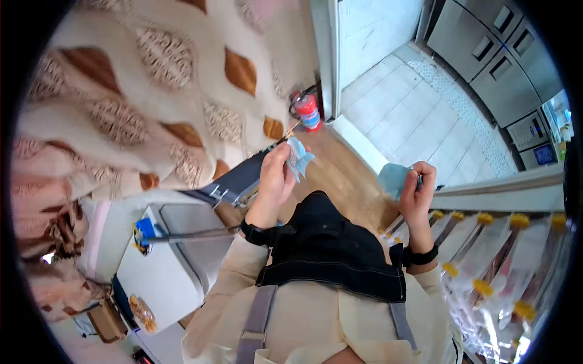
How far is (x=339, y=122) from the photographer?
1384 millimetres

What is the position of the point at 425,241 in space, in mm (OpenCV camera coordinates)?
(246, 108, 275)

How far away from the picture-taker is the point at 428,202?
9.97 inches

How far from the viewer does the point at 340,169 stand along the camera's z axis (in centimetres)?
128.9

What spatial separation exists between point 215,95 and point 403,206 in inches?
24.22

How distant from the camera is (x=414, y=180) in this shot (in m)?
0.25

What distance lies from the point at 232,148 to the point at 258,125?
0.15 metres

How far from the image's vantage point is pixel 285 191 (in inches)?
13.08

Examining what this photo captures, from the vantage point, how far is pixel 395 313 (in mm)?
165

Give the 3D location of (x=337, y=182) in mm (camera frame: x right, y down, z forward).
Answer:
(300, -7, 1311)

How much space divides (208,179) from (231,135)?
0.688 feet

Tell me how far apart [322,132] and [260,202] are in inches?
45.08

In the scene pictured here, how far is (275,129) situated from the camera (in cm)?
83.0

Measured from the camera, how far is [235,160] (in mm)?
834

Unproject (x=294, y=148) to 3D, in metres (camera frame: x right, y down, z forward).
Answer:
(-0.001, -0.053, 0.280)

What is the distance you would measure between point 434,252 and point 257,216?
35.9 cm

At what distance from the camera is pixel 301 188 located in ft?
4.67
